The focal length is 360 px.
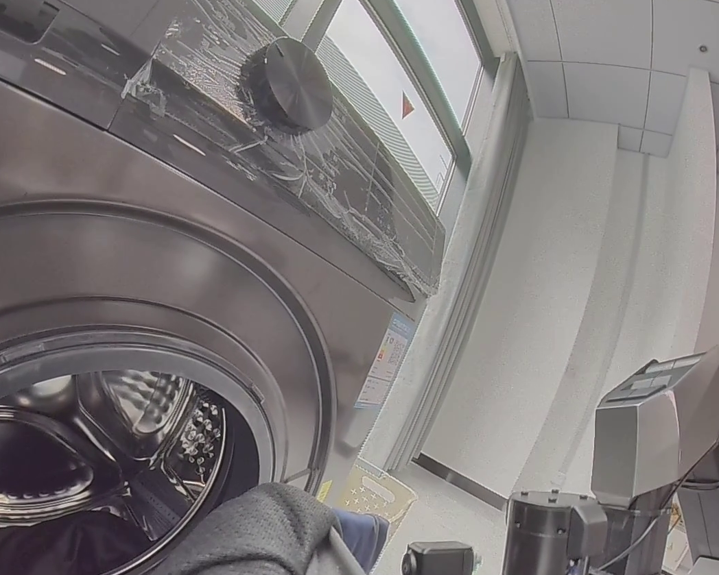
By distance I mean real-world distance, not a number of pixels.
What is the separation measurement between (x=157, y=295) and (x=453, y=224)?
209.6 cm

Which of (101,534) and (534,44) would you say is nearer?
(101,534)

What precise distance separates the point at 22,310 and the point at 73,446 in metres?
0.414

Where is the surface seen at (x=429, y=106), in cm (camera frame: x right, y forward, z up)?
(39.8, 184.5, 96.4)

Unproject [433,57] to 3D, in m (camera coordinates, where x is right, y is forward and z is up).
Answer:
(0.449, 1.826, 1.263)

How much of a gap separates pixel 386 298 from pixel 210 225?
0.689ft

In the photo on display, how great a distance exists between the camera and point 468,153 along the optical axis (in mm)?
2233

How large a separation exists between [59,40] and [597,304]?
9.026 feet

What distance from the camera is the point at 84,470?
395mm

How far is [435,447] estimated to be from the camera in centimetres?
232.6

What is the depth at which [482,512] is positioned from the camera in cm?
186.8

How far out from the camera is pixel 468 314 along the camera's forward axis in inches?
93.06

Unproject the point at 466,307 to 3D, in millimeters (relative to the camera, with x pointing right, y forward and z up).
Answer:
(676, 2266, -116)

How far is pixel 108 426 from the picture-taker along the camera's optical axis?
0.414 meters

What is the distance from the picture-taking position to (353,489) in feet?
3.067

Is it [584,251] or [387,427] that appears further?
[584,251]

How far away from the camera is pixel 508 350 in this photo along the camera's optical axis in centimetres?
234.7

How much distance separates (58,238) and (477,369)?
2.518 metres

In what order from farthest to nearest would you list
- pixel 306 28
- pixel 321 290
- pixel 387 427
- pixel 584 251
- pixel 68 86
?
pixel 584 251 → pixel 387 427 → pixel 306 28 → pixel 321 290 → pixel 68 86

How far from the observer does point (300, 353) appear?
0.937 ft

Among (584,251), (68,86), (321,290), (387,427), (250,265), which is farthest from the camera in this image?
(584,251)

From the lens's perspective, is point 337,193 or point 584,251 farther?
point 584,251

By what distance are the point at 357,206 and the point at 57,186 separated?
8.07 inches
